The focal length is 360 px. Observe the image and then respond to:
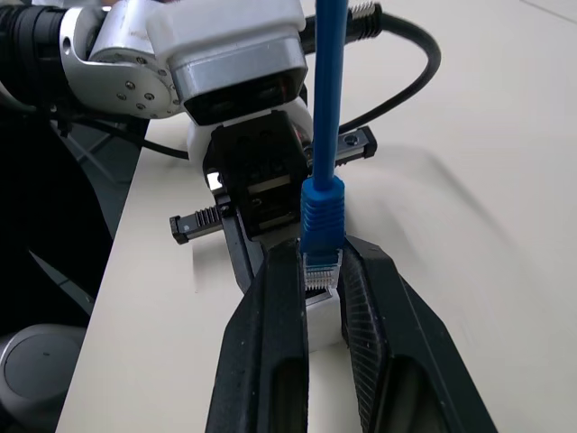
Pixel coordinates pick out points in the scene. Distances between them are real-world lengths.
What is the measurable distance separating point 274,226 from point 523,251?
0.402 feet

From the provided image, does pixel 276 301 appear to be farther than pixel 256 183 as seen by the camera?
No

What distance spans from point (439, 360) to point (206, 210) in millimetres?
140

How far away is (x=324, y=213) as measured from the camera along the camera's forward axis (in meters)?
0.08

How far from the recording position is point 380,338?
6.1cm

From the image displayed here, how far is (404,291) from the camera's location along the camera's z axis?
2.73 inches

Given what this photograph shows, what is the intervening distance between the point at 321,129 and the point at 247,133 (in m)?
0.08

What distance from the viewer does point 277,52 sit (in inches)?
3.97

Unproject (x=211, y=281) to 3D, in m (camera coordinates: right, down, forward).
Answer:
(-0.038, 0.034, 0.187)

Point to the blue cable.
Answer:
(324, 193)

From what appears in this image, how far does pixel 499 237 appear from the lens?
178 millimetres

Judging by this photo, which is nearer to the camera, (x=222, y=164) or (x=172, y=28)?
(x=172, y=28)

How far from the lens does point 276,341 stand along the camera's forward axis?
61 millimetres

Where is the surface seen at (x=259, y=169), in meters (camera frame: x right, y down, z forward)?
(-0.010, -0.020, 0.146)

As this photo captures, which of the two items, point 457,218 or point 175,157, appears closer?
point 457,218

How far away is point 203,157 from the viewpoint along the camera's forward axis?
0.546 feet

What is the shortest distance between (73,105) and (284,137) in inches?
6.03

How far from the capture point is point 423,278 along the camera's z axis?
169mm
